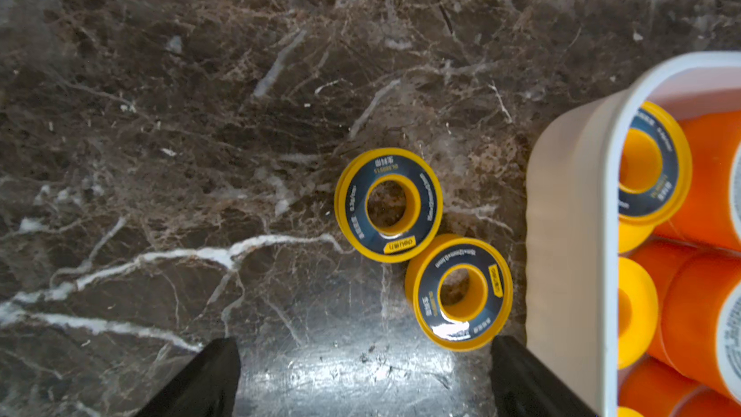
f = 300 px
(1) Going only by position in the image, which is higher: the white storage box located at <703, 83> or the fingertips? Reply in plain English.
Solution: The white storage box located at <703, 83> is higher in the image.
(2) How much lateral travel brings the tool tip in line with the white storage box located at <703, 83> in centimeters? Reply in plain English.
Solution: My estimate is 16.5 centimetres to the right.
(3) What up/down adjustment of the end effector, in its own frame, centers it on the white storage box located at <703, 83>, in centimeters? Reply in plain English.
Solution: The up/down offset of the white storage box located at <703, 83> from the tool axis, in the gripper frame, is 6.1 centimetres up.
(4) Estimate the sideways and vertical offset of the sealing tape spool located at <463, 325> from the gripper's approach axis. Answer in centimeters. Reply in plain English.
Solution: The gripper should go 5.4 centimetres to the right and 5.0 centimetres down.
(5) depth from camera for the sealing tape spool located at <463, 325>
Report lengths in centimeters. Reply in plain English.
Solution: 16.2 centimetres or so.
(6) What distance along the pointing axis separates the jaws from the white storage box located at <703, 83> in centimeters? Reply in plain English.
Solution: Approximately 8.7 centimetres.
